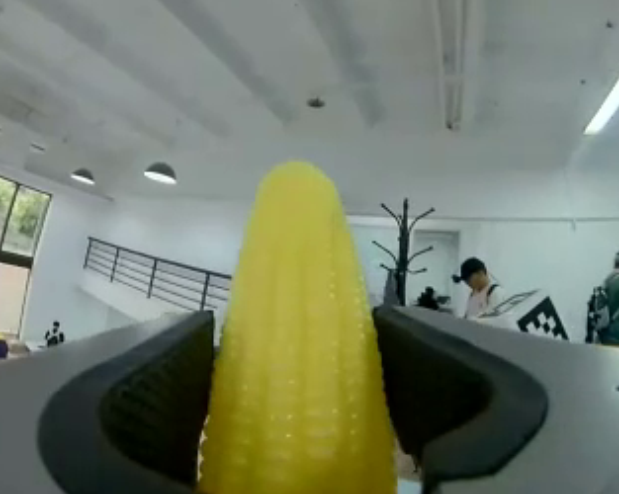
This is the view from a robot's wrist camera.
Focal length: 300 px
Question: how far away is the point at 50,170 from the camera in this shot
Answer in a sentence.
Answer: The point at 50,170 has a depth from the camera of 5.04 m.

Question: I want the depth gap: how far behind the point at 72,0 is the point at 54,251? Answer in a sentence.
Answer: Seen from the camera, the point at 54,251 lies further off than the point at 72,0 by about 3.60 m.

Question: Which sits further from the lens, the point at 198,93 or the point at 459,40? Answer in a sentence.
Answer: In this photo, of the point at 459,40 and the point at 198,93, the more distant one is the point at 198,93.

Question: Tell me the distance between the point at 283,36 and the point at 459,40. Answer in a sentence.
Answer: The vector from the point at 283,36 to the point at 459,40 has a length of 1.86 m.

Question: Work out how far the point at 50,170 is from the point at 224,32. Answer in a sentence.
Answer: In the real scene, the point at 50,170 and the point at 224,32 are separated by 5.30 m, point to point.

Question: Any idea how far the point at 198,93 is from the point at 72,0? Answer in a sentence.
Answer: As the crow flies, the point at 198,93 to the point at 72,0 is 2.24 m.

Question: depth from camera for the point at 224,32
Answer in a sentence.
Answer: The distance from the camera to the point at 224,32 comes out to 2.76 m.

Question: Distance of the point at 283,36 from camera < 1 m? Return a boolean.
Answer: False

